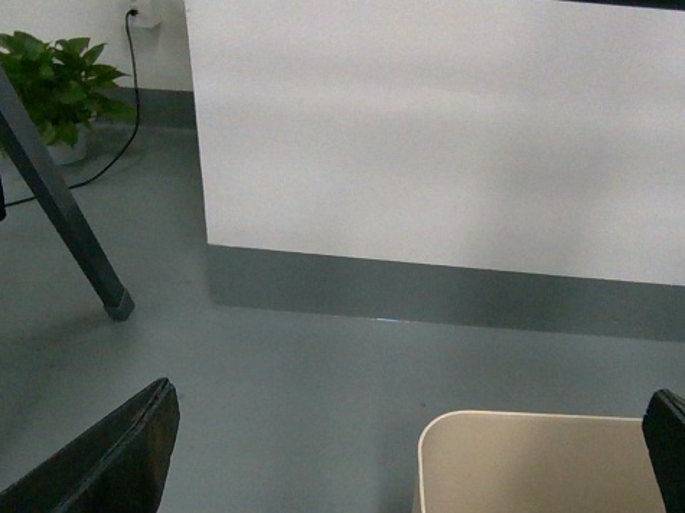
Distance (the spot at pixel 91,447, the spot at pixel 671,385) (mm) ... 1040
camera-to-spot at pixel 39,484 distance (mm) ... 70
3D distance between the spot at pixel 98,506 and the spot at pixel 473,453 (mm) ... 528
